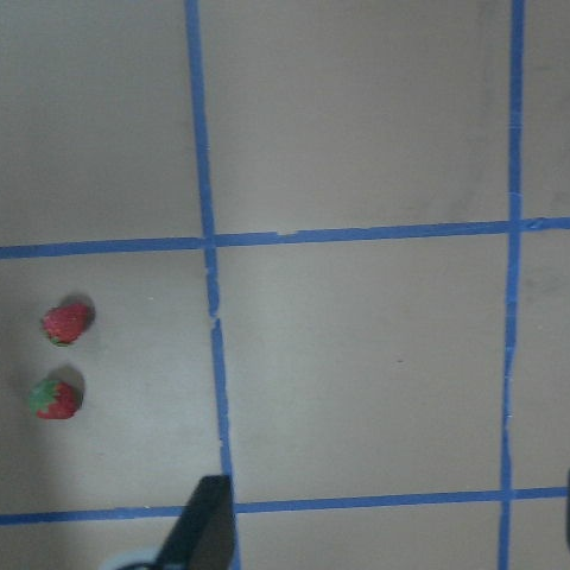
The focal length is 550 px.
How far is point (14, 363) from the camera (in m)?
0.46
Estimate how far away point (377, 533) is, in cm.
49.2
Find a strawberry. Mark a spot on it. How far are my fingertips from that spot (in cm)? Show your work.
Where the fingertips would meet: pixel (396, 485), depth: about 16.0 cm
Strawberry: pixel (52, 400), depth: about 43.6 cm
Ahead = object depth - fingertip depth = 43.6 - 16.0 = 27.6 cm
Right of the fingertips: about -25.1 cm
Down from the fingertips: about 3.3 cm
Straight-line distance = sqrt(ahead^2 + right^2 + down^2) = sqrt(27.6^2 + (-25.1)^2 + 3.3^2) = 37.5 cm
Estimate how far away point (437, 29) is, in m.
0.41
